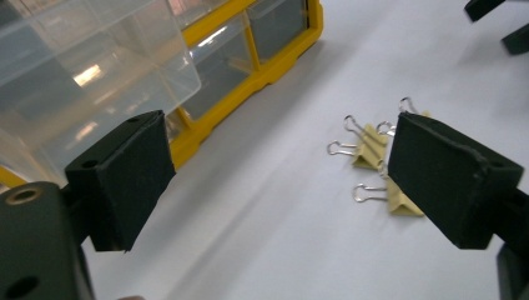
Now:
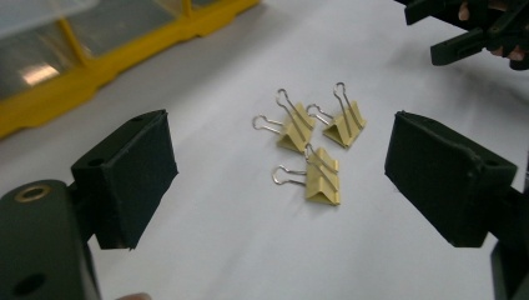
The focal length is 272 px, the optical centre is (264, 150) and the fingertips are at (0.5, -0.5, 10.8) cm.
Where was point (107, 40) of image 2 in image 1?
[202, 105]
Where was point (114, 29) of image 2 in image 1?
[205, 95]
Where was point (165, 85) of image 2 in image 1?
[248, 131]
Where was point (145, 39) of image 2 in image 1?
[228, 97]
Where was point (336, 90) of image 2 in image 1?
[402, 105]
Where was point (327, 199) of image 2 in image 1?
[410, 211]
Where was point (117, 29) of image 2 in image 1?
[208, 95]
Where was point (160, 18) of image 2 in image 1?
[238, 77]
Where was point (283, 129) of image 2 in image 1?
[357, 150]
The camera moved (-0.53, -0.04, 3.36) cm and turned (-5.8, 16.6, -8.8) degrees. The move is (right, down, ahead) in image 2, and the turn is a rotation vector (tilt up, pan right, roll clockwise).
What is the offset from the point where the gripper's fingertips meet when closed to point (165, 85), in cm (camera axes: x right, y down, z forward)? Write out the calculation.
In image 1: (248, 131)
Lens distortion: small
With the camera's turn undone = (248, 131) rotated by (5.8, -16.6, 8.8) degrees = (170, 92)
Parallax in y = 92 - 85 = 7 px, too small to triangulate
Depth: about 26.9 cm
Right of the camera = (x - centre x) * depth / focal length = (165 - 264) * 26.9 / 272 = -9.8 cm
Down from the camera = (y - centre y) * depth / focal length = (85 - 150) * 26.9 / 272 = -6.4 cm
Offset = (right, down, depth) - fingertips = (-9.8, -6.4, 26.9) - (0.5, -0.5, 10.8) = (-10.3, -5.9, 16.1) cm
Between the fingers? no
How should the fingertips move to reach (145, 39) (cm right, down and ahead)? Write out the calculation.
In image 1: (228, 97)
Lens distortion: small, but there's too little parallax to triangulate reliably
Depth: about 26.7 cm
Right of the camera: about -11.8 cm
Down from the camera: about -11.0 cm
Offset = (right, down, depth) - fingertips = (-11.8, -11.0, 26.7) - (0.5, -0.5, 10.8) = (-12.3, -10.5, 15.9) cm
Between the fingers? no
